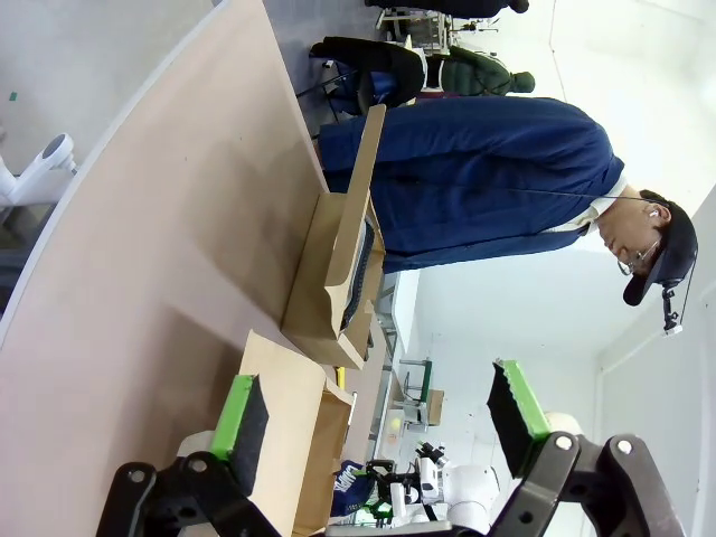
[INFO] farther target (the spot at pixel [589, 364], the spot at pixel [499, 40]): spot at pixel [589, 364]
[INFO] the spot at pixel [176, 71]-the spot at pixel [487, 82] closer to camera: spot at pixel [176, 71]
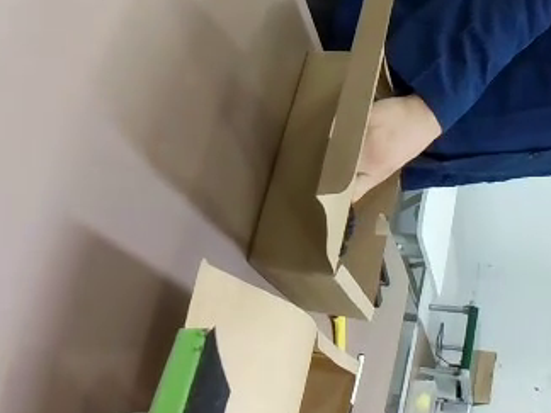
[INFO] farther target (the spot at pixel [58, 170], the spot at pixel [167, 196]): spot at pixel [167, 196]
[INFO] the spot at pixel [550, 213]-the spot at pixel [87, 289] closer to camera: spot at pixel [87, 289]
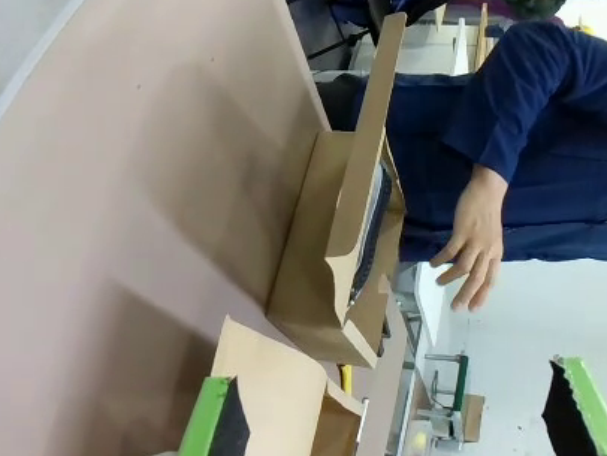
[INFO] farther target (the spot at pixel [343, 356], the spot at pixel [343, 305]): spot at pixel [343, 356]
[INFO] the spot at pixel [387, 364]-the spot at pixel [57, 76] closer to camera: spot at pixel [57, 76]
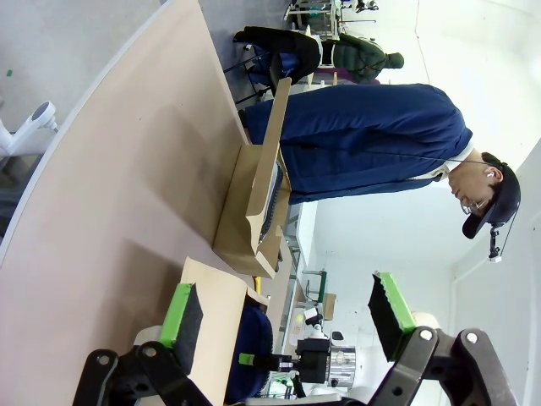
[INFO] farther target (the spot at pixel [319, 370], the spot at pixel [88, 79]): spot at pixel [88, 79]
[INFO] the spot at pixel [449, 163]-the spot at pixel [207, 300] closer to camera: spot at pixel [207, 300]
